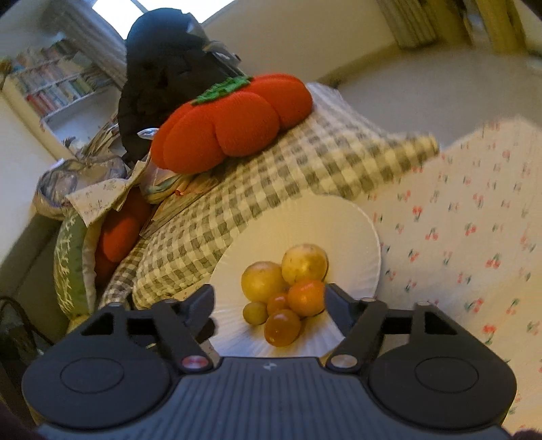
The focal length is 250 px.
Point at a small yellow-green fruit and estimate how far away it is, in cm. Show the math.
Pixel: (256, 313)
Edge pixels: (242, 316), (267, 311)
Size in pixels = sqrt((267 - 242)^2 + (316 - 311)^2) = 25 px
Real size ≈ 2.7 cm
Distance from the camera = focal length * real size / size in pixels = 250 * 2.7 / 25 = 27.0 cm
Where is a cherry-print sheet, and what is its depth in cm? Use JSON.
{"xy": [474, 237], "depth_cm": 18.2}
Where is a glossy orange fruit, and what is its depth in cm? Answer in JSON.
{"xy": [282, 327], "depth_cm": 20.3}
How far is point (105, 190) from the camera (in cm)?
56.5
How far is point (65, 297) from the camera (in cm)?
47.5
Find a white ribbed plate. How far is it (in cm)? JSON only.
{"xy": [339, 220], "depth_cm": 26.4}
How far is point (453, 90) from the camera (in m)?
0.864
